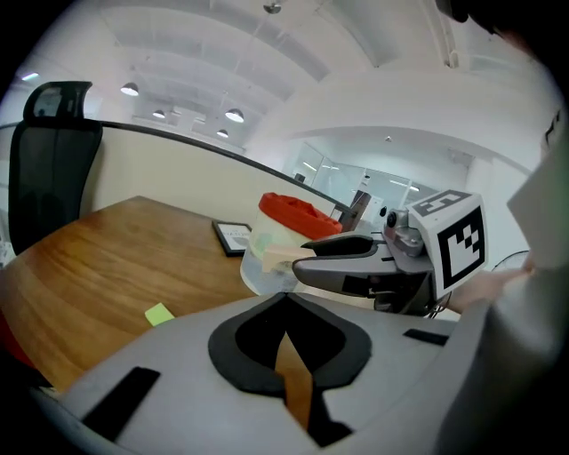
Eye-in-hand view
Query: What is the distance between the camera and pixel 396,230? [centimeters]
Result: Looks like 11.4 cm.
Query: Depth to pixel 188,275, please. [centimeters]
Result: Its depth is about 22.8 cm.
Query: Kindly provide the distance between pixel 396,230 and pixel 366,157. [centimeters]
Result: Around 408.2 cm, point to point.
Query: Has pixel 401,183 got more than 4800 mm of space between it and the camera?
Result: no
